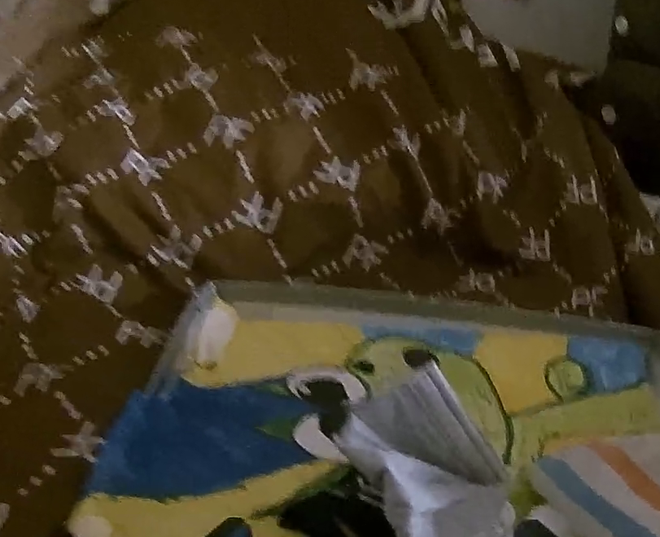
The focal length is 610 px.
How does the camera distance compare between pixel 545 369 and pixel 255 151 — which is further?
pixel 255 151

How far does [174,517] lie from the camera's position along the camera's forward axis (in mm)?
276

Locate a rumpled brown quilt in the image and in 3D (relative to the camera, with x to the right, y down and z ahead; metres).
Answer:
[214, 166], at (-0.094, -0.084, 0.487)

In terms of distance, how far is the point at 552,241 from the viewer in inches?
20.71

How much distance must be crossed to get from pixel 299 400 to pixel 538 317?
19.6cm

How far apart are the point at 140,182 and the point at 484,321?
0.946 feet

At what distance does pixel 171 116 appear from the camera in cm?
50.0

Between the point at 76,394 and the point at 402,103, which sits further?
the point at 402,103

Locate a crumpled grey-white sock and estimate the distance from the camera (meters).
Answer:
[432,476], 0.238 meters

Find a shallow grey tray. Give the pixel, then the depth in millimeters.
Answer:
(442, 310), 456 millimeters

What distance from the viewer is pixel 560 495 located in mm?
267

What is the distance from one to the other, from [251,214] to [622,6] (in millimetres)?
631

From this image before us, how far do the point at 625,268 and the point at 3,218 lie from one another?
0.520m

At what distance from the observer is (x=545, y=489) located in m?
0.278

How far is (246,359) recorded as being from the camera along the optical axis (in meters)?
0.415

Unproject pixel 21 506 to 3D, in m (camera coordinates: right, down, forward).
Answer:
(-0.155, 0.109, 0.256)

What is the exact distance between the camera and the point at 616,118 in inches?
29.05

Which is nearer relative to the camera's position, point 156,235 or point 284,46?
point 156,235

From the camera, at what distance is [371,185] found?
515 mm

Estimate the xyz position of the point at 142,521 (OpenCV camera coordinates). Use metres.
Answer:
(-0.090, 0.114, 0.256)
